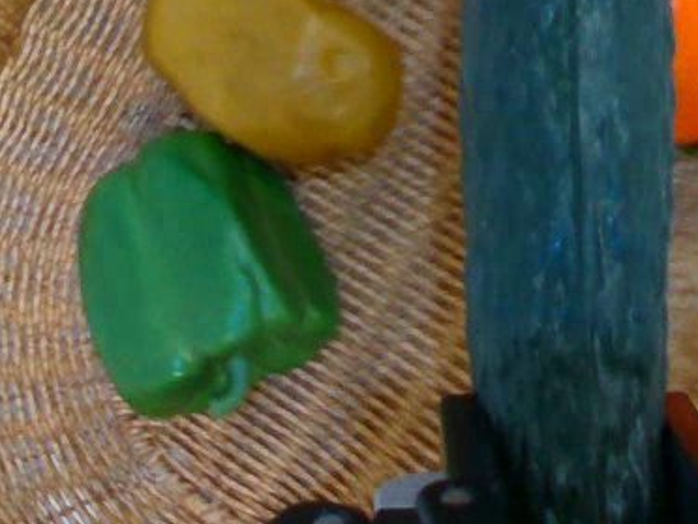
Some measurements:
Input: Which of the green pepper @ (x=203, y=278) or point (x=137, y=91) is the shorter distance from the camera? It may not be in the frame, in which case answer 'None'.
Output: The green pepper @ (x=203, y=278)
